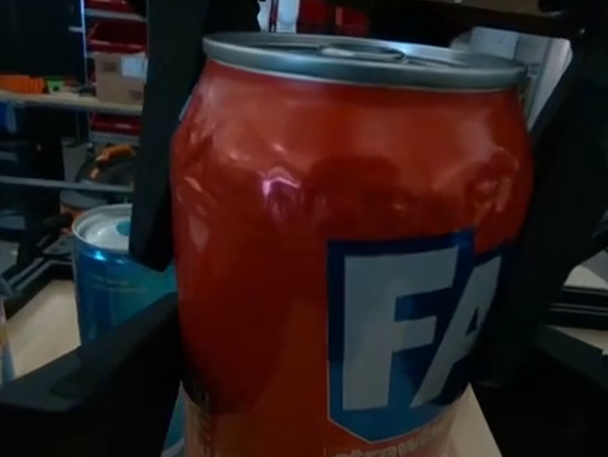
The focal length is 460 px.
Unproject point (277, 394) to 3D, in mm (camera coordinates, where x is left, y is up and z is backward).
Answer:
(4, -26, -71)

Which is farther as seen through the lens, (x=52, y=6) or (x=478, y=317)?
(x=52, y=6)

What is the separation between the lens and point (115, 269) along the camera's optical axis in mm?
180

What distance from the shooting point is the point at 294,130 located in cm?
6.1

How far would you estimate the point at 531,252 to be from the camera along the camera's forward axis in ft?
0.232

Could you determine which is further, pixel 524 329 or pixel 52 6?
pixel 52 6

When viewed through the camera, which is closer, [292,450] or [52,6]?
[292,450]

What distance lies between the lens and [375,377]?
2.68 inches

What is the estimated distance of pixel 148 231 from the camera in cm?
8.8

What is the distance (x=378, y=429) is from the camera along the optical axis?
71 mm

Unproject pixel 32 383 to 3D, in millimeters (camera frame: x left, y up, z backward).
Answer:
(37, -21, -60)

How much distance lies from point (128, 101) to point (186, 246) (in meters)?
2.808

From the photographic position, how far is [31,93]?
8.757 feet

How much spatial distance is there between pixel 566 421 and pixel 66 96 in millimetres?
3124

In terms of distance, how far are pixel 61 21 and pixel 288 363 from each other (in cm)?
371.7

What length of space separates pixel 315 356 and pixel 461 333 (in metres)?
0.023

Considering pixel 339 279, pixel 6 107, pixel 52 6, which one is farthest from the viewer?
pixel 52 6

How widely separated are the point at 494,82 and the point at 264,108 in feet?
0.102

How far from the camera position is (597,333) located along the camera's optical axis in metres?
0.514

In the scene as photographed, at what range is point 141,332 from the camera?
0.079 meters

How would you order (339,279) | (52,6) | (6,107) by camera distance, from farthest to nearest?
1. (52,6)
2. (6,107)
3. (339,279)

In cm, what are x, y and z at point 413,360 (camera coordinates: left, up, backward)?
(-1.6, -2.0, -6.8)
